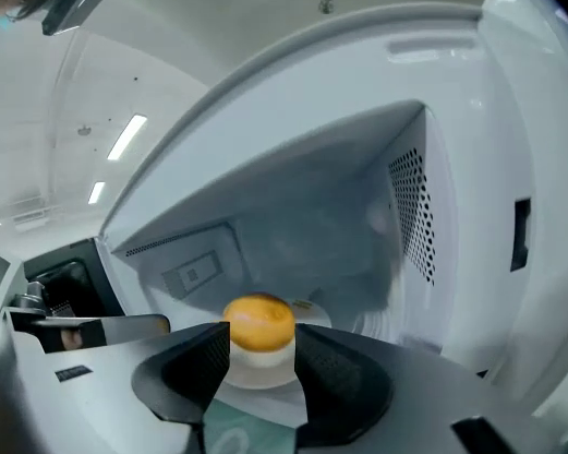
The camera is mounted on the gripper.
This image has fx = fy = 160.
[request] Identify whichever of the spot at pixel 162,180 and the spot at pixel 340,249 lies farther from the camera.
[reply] spot at pixel 340,249
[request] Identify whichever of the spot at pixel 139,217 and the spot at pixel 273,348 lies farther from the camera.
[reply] spot at pixel 273,348
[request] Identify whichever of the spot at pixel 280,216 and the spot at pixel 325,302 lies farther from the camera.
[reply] spot at pixel 280,216
